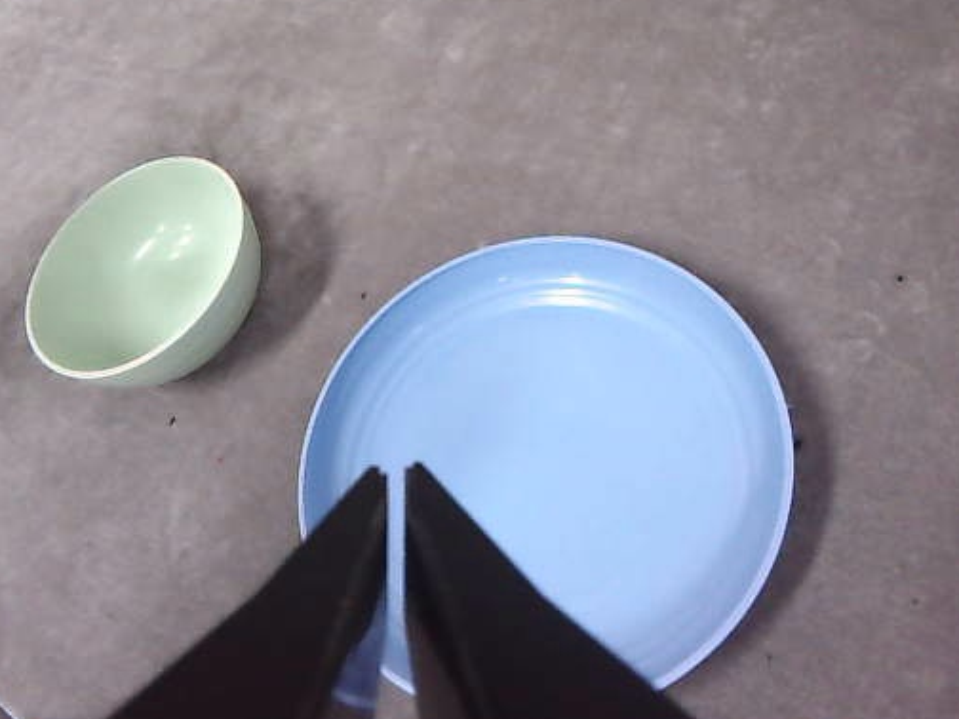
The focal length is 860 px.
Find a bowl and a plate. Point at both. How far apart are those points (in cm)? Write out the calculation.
Bowl: at (145, 280), depth ≈ 50.9 cm
Plate: at (581, 390), depth ≈ 36.8 cm
Offset across the image ≈ 23.2 cm
Depth offset = 50.9 - 36.8 = 14.1 cm
Straight-line distance = √(offset across the image² + depth offset²) = √(23.2² + 14.1²) = 27.1 cm
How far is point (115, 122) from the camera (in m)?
0.615
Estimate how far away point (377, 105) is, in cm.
51.3
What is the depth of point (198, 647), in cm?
7.7
